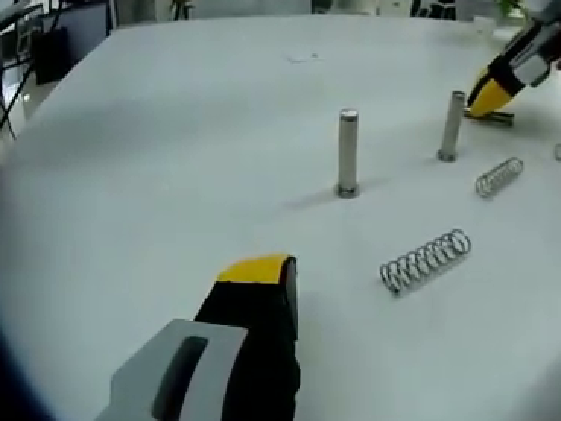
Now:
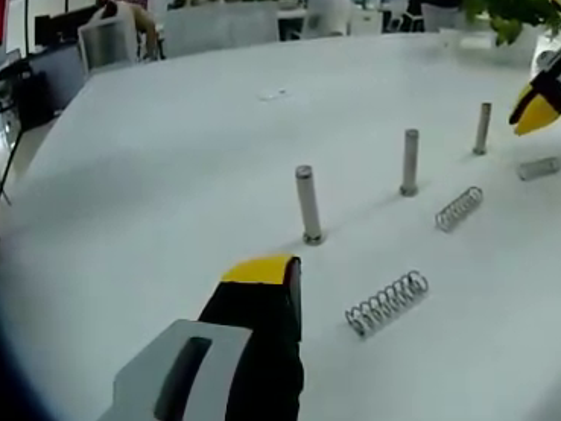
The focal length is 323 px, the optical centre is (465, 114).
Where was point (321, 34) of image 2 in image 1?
[350, 12]
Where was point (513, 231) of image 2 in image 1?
[551, 205]
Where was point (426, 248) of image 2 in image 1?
[465, 212]
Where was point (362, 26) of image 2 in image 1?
[391, 10]
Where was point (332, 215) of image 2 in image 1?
[365, 171]
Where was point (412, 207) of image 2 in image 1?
[450, 172]
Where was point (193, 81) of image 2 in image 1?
[222, 40]
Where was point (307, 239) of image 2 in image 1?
[340, 191]
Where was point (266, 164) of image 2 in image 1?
[297, 118]
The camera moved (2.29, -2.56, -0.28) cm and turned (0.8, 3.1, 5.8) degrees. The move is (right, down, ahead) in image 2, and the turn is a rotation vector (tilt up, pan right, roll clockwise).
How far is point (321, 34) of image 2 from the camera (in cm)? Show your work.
Same point in image 1: (350, 12)
Lens distortion: too large to triangulate
Estimated depth ~ 253.6 cm
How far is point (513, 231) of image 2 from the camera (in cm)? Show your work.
Same point in image 1: (551, 205)
Lens distortion: too large to triangulate
Estimated depth ~ 24.0 cm
